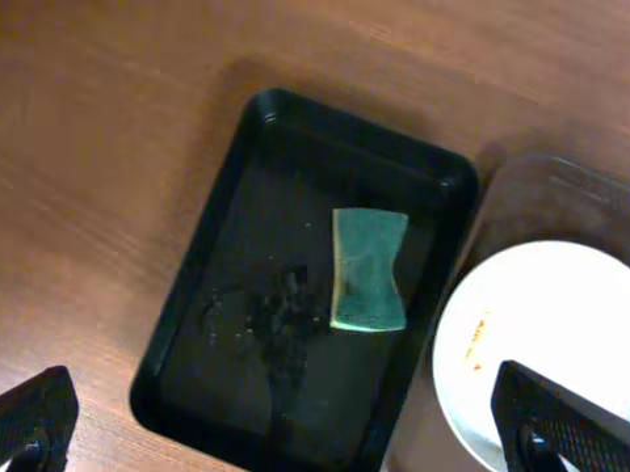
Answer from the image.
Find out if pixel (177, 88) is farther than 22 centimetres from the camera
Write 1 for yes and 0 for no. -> 1
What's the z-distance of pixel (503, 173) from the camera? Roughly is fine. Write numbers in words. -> Thirty-six centimetres.
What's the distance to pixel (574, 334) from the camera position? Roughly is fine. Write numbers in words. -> Thirty-five centimetres.
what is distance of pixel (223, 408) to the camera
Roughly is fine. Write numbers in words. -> Thirty-four centimetres.
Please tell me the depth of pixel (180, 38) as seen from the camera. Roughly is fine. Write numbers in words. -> Thirty-seven centimetres.
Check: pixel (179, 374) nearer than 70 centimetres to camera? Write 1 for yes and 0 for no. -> 1
